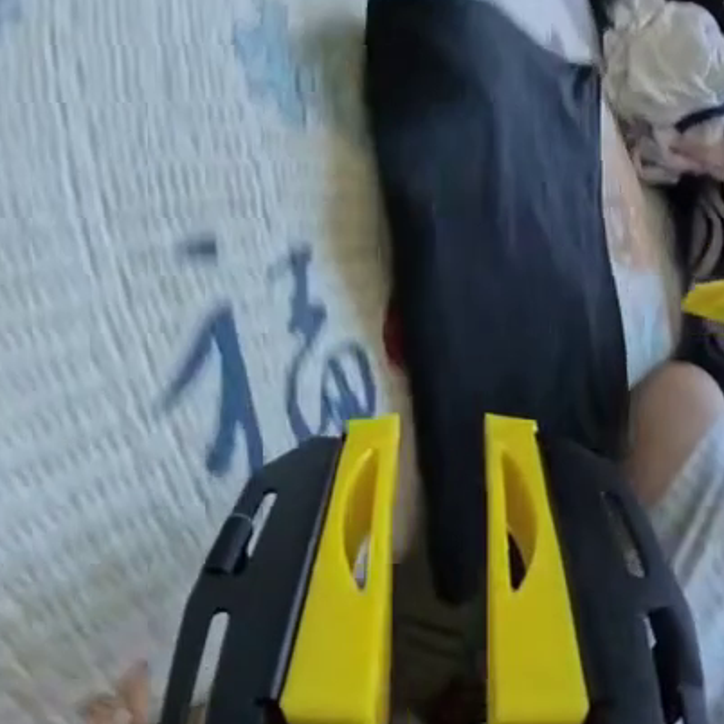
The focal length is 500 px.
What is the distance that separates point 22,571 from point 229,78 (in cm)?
19.8

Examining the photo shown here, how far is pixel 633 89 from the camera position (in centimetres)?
53.4

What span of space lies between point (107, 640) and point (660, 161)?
29.34 inches

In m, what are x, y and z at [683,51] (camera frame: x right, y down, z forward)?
(0.400, -0.425, 0.509)

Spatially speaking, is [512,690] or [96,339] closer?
[512,690]

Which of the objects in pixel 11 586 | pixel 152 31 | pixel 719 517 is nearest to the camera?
pixel 11 586

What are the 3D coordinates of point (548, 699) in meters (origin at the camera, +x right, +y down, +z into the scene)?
(0.024, 0.045, 0.055)

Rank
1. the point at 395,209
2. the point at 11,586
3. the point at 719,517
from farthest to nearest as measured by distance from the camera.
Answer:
1. the point at 719,517
2. the point at 395,209
3. the point at 11,586

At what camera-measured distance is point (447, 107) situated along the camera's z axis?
0.25m

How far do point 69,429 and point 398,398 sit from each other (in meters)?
0.15

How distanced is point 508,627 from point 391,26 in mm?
284

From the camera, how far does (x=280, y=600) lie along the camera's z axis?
0.07 meters

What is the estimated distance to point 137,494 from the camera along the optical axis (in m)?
0.16

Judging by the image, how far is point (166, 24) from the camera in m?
0.18

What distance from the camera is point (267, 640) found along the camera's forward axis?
0.07 m

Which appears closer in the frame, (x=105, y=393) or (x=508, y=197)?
(x=105, y=393)

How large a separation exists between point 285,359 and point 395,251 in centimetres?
8.6

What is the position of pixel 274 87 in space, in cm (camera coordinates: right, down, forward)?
(-4.3, -12.3, 21.2)

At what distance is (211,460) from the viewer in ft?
0.59

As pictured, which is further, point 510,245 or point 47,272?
point 510,245

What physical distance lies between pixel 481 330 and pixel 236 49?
0.615 feet

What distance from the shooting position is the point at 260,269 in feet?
0.67

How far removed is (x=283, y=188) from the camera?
0.21m
